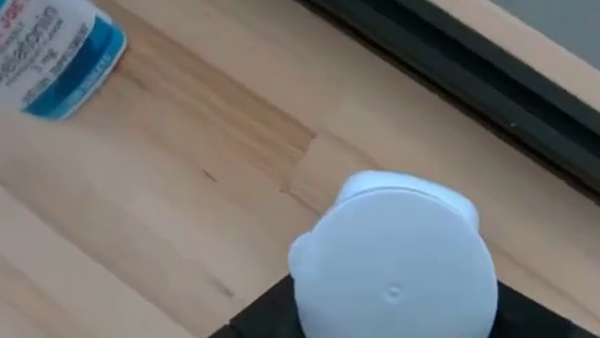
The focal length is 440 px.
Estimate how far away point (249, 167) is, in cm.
17.3
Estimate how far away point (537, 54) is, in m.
0.156
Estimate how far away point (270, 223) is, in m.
0.172
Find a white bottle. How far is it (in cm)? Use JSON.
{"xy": [24, 46], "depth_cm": 14.0}
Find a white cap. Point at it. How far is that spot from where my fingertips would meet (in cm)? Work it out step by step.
Where the fingertips would meet: pixel (391, 284), depth ~ 10.9 cm
White cap: pixel (393, 270), depth ~ 8.2 cm
Forward = object depth - fingertip depth = 8.2 - 10.9 = -2.7 cm
Right of the fingertips ~ -0.2 cm
Down from the fingertips ~ -0.7 cm
Straight-line distance = sqrt(forward**2 + right**2 + down**2) = sqrt((-2.7)**2 + (-0.2)**2 + (-0.7)**2) = 2.8 cm
